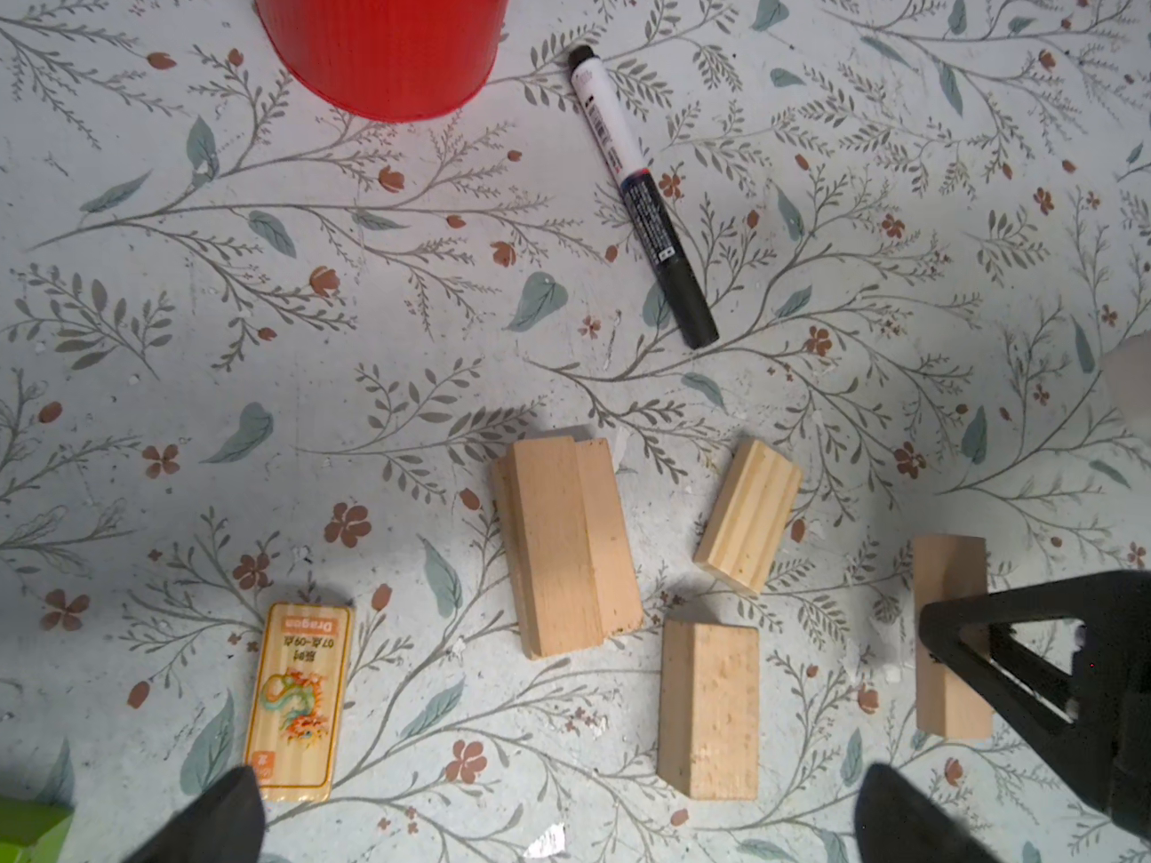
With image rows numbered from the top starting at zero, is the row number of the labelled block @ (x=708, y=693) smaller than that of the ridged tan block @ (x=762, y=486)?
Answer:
No
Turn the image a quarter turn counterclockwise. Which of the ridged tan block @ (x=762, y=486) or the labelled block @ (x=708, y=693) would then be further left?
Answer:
The ridged tan block
